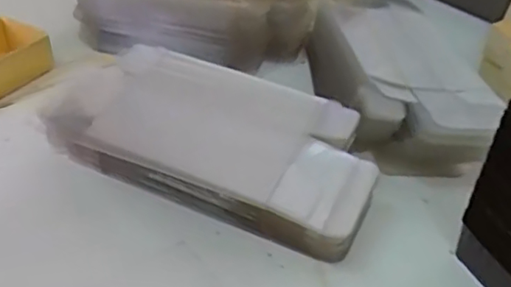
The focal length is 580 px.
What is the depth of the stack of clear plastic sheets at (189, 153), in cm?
35.4
